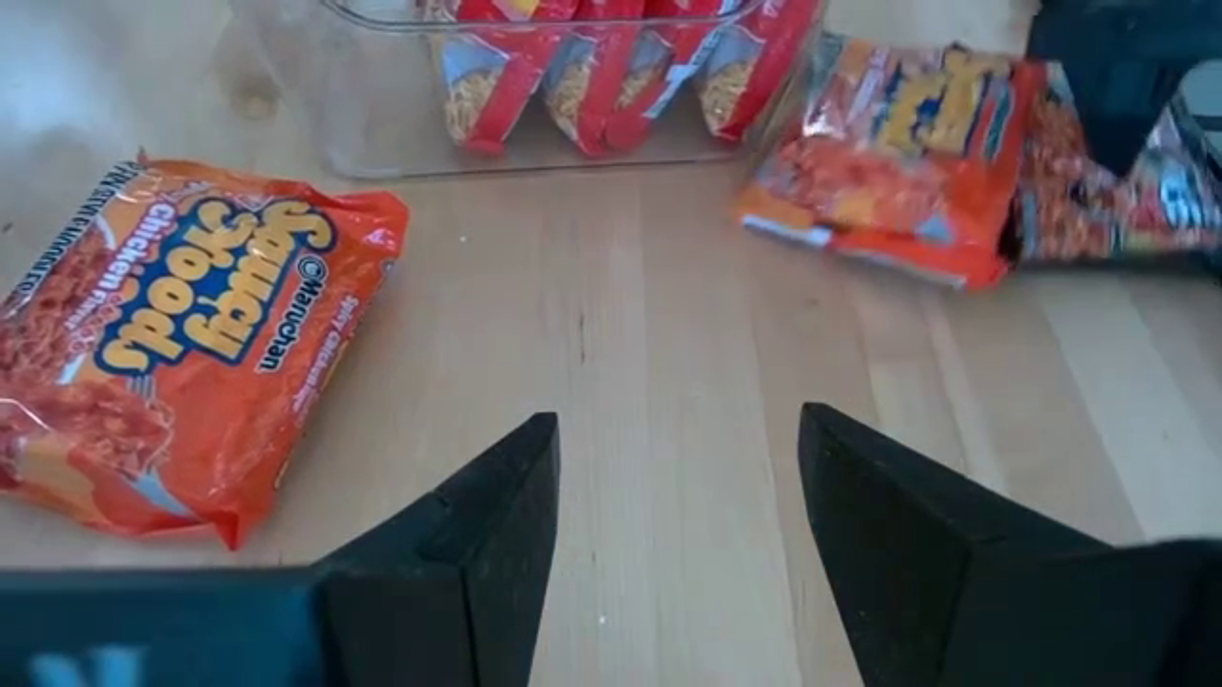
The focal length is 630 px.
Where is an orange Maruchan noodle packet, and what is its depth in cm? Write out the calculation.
Location: (184, 308)
Edge pixels: (78, 518), (253, 176)
Size in the image = sqrt((253 - 78)^2 + (518 - 176)^2) = 384 px
Physical size: about 13.9 cm
Distance = focal length * physical size / size in the image = 630 * 13.9 / 384 = 22.8 cm
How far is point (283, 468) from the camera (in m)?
0.214
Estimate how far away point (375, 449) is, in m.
0.229
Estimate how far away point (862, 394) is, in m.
0.254
